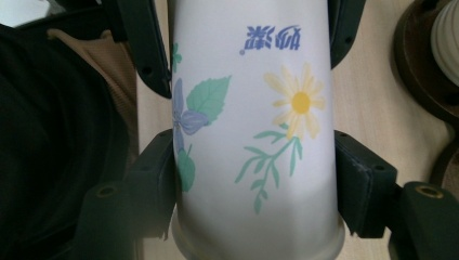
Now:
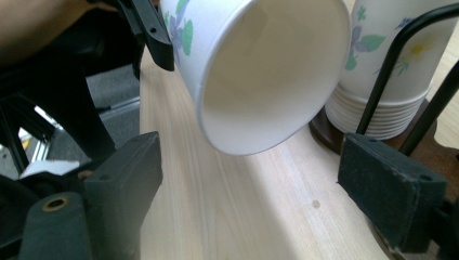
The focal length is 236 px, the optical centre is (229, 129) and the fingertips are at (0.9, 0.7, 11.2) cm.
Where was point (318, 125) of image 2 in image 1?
[410, 55]
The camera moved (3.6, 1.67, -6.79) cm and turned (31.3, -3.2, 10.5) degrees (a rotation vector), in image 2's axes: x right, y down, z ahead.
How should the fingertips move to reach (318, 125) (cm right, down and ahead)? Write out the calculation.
Same point in image 1: (410, 55)
Lens distortion: small
With the camera's turn undone = (410, 55) rotated by (-31.3, 3.2, -10.5) degrees = (416, 153)
Shift in x = 416 - 318 = 98 px
Pixels from centre = 416 - 229 = 187 px
Depth = (focal length × move right - pixels from centre × move ahead) / shift = (236 × 3.6 - 187 × (-6.79)) / 98 = (849.6 - (-1269.73)) / 98 = 2119.33 / 98 = 21.6 cm
Right of the camera = (x - centre x) × depth / focal length = (318 - 229) × 21.6 / 236 = 8.1 cm
Down from the camera = (y - centre y) × depth / focal length = (125 - 129) × 21.6 / 236 = -0.4 cm
Offset = (right, down, depth) - fingertips = (8.1, -0.4, 21.6) - (0.9, 0.7, 11.2) = (7.2, -1.1, 10.4) cm
Would closing now pinch that exact spot? no
